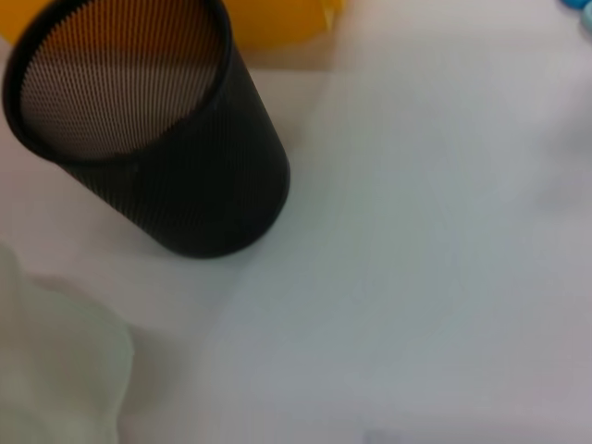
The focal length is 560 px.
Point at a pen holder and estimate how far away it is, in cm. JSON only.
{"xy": [158, 139], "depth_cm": 17.7}
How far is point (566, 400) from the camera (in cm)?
21.6
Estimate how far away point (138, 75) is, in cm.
24.0
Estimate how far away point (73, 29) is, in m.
0.220
